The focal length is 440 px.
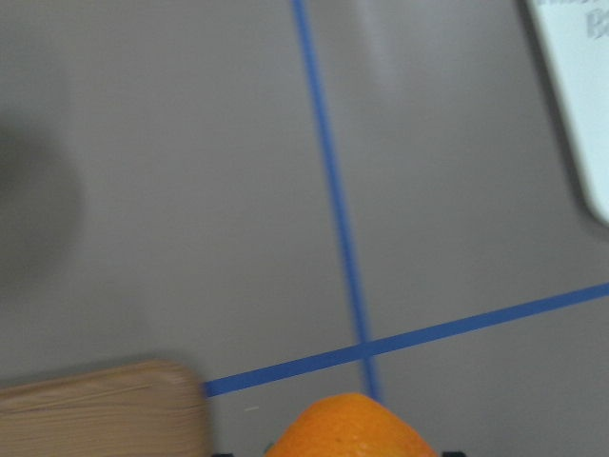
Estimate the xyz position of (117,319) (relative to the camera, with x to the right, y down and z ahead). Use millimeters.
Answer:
(-122, 58, 289)

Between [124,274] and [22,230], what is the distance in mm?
71

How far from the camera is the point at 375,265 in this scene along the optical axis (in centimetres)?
33.1

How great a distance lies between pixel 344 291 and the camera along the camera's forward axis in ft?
1.056

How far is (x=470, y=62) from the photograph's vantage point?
38.6cm

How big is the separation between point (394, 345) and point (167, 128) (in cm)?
22.8

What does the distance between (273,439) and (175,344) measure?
0.295 ft

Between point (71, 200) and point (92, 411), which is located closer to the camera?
point (92, 411)

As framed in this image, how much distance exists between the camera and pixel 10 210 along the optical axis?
290mm

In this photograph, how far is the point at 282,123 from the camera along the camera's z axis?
341 millimetres

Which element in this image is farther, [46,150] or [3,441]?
[46,150]

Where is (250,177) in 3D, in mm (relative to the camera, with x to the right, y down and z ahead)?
(-40, -40, 327)

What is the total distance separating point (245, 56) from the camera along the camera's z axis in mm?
348

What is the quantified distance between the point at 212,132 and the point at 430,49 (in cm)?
20.3

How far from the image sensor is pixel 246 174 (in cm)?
32.7

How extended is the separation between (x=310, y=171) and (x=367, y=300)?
0.105 meters

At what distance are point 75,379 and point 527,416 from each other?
31.4 cm

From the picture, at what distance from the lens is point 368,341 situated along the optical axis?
1.040 ft

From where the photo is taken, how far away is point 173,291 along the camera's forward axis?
0.299m

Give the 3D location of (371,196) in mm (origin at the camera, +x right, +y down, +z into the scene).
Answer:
(51, -27, 342)

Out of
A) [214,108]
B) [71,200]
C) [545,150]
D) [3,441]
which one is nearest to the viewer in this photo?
[3,441]

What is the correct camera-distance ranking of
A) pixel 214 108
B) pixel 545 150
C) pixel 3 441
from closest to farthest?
pixel 3 441 < pixel 214 108 < pixel 545 150

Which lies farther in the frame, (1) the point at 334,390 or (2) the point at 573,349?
(2) the point at 573,349
